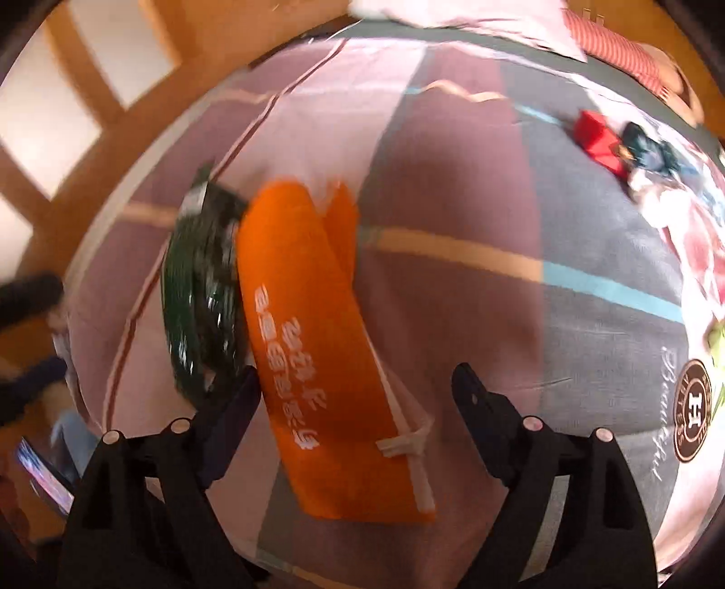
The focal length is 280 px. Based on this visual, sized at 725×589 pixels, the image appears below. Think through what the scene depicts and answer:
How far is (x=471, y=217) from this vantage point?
0.500 feet

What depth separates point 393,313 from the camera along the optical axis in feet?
0.446

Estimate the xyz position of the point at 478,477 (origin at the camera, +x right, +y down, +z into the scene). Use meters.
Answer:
(0.054, 0.082, 0.097)

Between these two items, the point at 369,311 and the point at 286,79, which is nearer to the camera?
the point at 369,311

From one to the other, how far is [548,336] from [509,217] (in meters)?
0.076

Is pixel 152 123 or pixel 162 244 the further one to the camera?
pixel 152 123

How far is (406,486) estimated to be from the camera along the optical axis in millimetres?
83

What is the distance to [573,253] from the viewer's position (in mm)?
133

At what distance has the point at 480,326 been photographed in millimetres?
126

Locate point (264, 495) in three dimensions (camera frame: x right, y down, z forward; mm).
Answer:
(-46, 99, 105)

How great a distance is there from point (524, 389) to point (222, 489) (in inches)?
6.36

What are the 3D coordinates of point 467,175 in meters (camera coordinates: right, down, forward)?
(0.074, -0.081, 0.167)

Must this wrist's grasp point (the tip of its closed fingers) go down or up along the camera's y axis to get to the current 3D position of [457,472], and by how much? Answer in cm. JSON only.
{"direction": "down", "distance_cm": 4.3}

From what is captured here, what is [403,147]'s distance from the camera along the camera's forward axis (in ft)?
0.610

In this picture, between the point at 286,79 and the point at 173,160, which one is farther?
the point at 286,79

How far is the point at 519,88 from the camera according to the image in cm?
22.1

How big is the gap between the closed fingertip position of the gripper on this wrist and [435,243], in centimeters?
7.8

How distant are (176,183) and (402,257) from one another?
0.753 ft

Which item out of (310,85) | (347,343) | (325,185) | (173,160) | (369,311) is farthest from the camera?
(310,85)

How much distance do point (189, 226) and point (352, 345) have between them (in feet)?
0.327

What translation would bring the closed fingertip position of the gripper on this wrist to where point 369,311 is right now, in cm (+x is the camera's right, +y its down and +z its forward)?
(0.4, -2.8, 0.9)

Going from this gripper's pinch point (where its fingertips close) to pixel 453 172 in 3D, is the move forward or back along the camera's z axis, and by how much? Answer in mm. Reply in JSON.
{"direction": "forward", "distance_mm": 40}

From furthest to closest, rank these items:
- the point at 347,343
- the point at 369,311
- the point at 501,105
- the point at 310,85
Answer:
the point at 310,85, the point at 501,105, the point at 369,311, the point at 347,343

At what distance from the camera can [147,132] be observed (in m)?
0.230

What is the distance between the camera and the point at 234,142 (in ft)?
0.749

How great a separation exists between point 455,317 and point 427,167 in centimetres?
10.7

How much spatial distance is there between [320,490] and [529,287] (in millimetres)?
138
